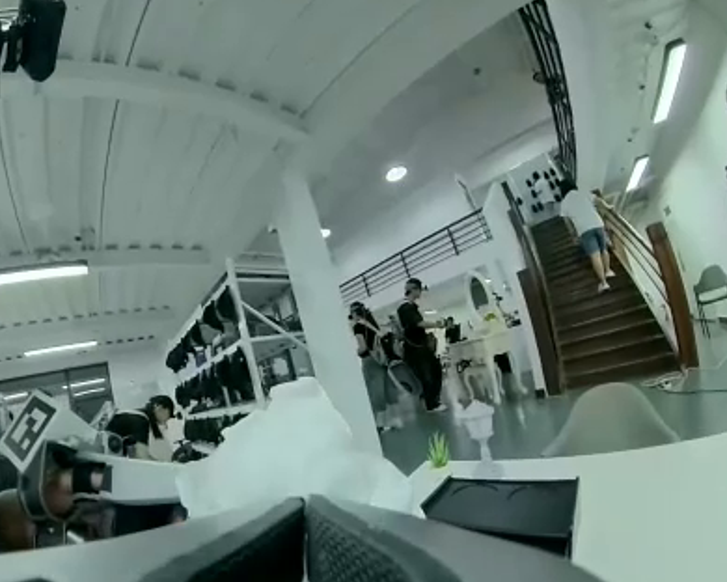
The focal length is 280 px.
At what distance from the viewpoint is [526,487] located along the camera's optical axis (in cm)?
36.6

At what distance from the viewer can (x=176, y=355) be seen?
2.390m

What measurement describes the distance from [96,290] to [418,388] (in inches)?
162.06

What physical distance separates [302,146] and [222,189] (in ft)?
2.775

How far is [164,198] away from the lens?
2017mm

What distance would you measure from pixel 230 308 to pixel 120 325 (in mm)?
3134

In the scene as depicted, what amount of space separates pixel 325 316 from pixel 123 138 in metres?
1.773

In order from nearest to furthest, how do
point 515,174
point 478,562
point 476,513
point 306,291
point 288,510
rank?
point 478,562 → point 288,510 → point 476,513 → point 306,291 → point 515,174

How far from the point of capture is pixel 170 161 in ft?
5.672

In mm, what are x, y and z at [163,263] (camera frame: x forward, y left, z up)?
(2530, 2056, 381)

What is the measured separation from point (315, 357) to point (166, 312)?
10.845 feet

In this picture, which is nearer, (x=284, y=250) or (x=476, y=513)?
(x=476, y=513)

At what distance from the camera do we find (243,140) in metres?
1.892

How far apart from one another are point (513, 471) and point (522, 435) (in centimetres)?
175.5

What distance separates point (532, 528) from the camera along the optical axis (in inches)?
10.56

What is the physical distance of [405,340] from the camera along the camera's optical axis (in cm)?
312.9

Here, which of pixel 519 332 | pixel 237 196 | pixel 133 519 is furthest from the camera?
pixel 519 332

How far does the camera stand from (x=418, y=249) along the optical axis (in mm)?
6668

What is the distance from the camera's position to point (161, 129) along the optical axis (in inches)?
57.96

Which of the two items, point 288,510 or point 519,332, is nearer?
point 288,510

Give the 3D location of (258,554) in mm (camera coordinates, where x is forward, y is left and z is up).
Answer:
(53, 27, -74)

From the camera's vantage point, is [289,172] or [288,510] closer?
[288,510]

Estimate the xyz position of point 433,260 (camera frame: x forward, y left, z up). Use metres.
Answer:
(6.481, -1.558, 0.704)
